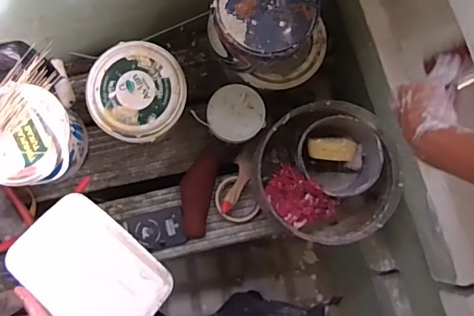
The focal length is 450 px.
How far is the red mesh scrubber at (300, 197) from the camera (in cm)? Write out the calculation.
Edges: (272, 173), (328, 218)
True span: about 13.4 cm
Span in pixels = sqrt((328 - 272)^2 + (218 - 173)^2) = 72 px
Distance = focal length * true span / span in pixels = 450 * 13.4 / 72 = 83.8 cm
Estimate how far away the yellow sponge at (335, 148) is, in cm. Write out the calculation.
Edges: (306, 147), (357, 151)
True span: about 9.2 cm
Span in pixels = sqrt((357 - 306)^2 + (151 - 147)^2) = 51 px
Distance = focal length * true span / span in pixels = 450 * 9.2 / 51 = 81.2 cm
